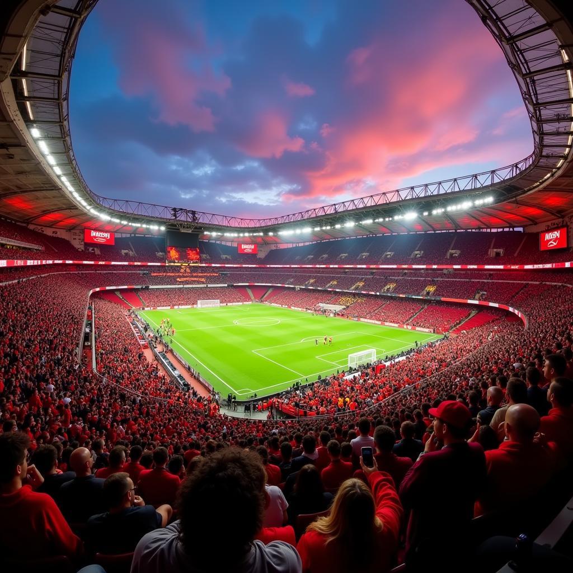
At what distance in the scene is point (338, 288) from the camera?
209ft

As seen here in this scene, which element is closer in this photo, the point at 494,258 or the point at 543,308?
the point at 543,308

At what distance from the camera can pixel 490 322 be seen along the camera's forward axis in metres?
37.4

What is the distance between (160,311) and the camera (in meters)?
57.9

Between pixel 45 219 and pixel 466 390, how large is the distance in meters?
54.2

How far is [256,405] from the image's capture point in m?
21.6

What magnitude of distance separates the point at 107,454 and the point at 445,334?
129 feet

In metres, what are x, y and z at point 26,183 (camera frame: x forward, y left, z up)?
(25.66, 21.40, 8.48)

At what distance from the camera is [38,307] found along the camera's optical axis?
78.4 feet

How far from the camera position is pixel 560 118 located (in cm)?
1605

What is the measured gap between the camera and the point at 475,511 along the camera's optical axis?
10.1ft

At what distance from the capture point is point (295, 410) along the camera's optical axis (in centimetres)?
1983

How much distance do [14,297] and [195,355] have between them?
1566cm

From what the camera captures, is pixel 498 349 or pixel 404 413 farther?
pixel 498 349

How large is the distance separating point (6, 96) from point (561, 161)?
30911 millimetres

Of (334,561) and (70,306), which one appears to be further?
(70,306)

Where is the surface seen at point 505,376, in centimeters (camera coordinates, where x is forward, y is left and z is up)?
(974, -682, -280)

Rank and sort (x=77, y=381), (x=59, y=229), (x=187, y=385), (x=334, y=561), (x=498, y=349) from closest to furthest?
1. (x=334, y=561)
2. (x=77, y=381)
3. (x=498, y=349)
4. (x=187, y=385)
5. (x=59, y=229)

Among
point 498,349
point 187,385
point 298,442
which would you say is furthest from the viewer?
point 187,385

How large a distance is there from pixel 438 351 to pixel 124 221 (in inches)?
2132

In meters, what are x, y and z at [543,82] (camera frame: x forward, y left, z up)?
(14.54, -11.97, 9.50)

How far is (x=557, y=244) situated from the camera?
109 ft

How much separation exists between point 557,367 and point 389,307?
155ft
